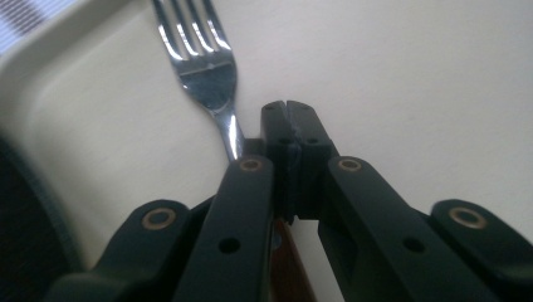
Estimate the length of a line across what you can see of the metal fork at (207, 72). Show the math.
True size: about 2.4 cm
Opposite edges: (181, 84), (235, 61)
Size in the image = sqrt((235 - 181)^2 + (84 - 61)^2) = 59 px
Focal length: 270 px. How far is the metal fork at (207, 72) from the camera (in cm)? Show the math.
Distance = focal length * true size / size in the image = 270 * 2.4 / 59 = 11.0 cm
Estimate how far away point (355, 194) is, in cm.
6.8
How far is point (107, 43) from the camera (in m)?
0.11
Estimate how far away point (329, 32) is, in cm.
12.1
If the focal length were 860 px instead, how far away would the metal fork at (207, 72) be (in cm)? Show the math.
Distance = focal length * true size / size in the image = 860 * 2.4 / 59 = 35.0 cm
